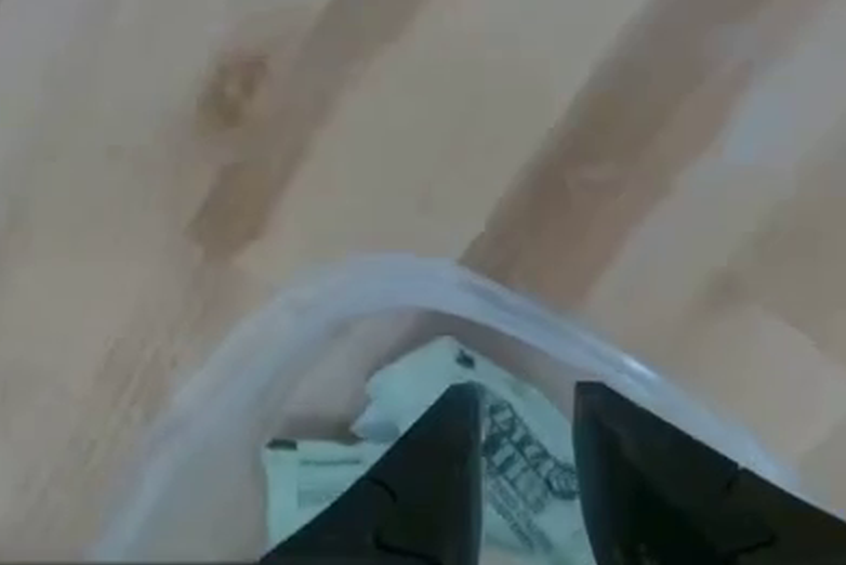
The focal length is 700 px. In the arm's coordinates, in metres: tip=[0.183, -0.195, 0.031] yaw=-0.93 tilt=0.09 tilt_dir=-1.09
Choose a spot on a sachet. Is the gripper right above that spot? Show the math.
Sachet: at (503, 425)
Spot straight below the gripper: (490, 315)
Offset right in the picture: about 0.002 m
Offset up in the picture: about -0.020 m
Picture right, in the arm's axes = (cos(yaw), sin(yaw)) = (cos(-0.93), sin(-0.93)) = (0.598, -0.802)
Picture up, in the arm's axes = (-sin(yaw), cos(yaw)) = (0.802, 0.598)
Move = offset right * picture right + offset up * picture up = 0.002 * (0.598, -0.802) + (-0.020) * (0.802, 0.598) = (-0.015, -0.014) m
Target = tip + move = (0.183, -0.195) + (-0.015, -0.014) = (0.168, -0.209) m
Distance to move = sqrt((-0.015)^2 + (-0.014)^2) = 0.021 m
Lined up (within 0.02 m)? 0.021 >= 0.02, so no
